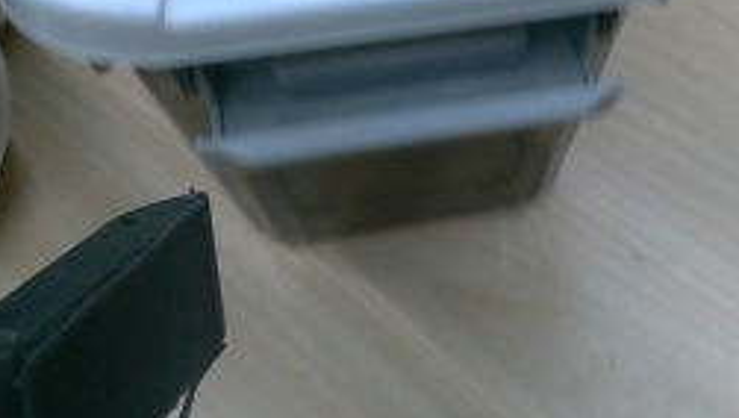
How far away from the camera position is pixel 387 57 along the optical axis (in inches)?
6.51

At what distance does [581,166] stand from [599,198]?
16 mm

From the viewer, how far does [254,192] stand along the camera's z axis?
0.672 feet

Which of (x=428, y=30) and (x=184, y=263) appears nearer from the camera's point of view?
(x=184, y=263)

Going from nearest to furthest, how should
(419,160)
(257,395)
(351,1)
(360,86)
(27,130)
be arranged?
(351,1), (360,86), (419,160), (257,395), (27,130)

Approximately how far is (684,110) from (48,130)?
0.272 m

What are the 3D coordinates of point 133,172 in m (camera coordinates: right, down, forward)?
(-0.093, -0.015, 0.274)

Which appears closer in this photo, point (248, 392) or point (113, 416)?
point (113, 416)

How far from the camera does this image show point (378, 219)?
236 mm

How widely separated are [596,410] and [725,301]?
0.064m

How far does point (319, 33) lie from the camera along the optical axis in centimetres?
13.7

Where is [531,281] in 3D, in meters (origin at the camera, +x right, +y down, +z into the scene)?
(0.059, 0.026, 0.230)

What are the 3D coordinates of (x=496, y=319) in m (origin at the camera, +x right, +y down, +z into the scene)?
(0.045, 0.039, 0.224)

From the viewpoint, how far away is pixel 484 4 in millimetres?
135

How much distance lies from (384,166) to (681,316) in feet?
0.390

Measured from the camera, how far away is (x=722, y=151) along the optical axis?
249mm

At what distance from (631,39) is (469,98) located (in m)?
0.158

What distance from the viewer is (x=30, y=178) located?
27.7cm

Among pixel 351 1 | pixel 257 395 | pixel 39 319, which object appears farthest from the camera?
pixel 257 395

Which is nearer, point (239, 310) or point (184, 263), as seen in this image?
point (184, 263)

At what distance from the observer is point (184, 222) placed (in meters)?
0.080

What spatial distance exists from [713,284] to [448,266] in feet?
0.320

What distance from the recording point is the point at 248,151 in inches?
6.68
